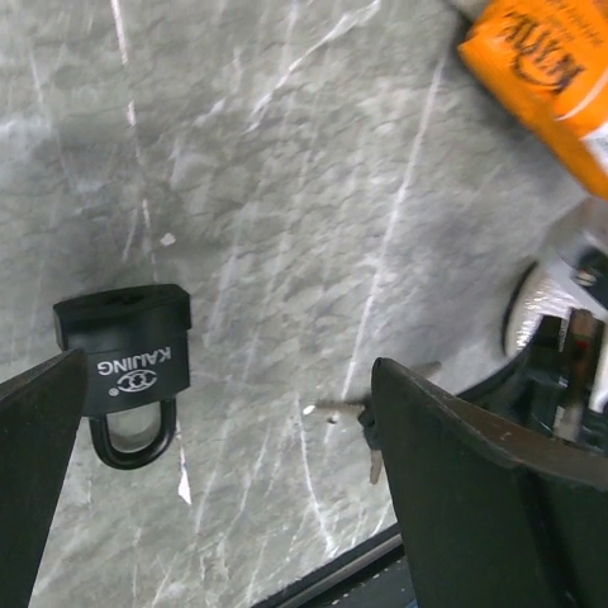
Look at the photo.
How far laterally do the gripper fingers have to travel to be aligned with the black padlock seen at column 131, row 329 in cm? Round it. Answer: left: 4 centimeters
Would the hand remain short of the black padlock seen at column 131, row 329 following a 3 centimeters forward move along its axis? Answer: yes
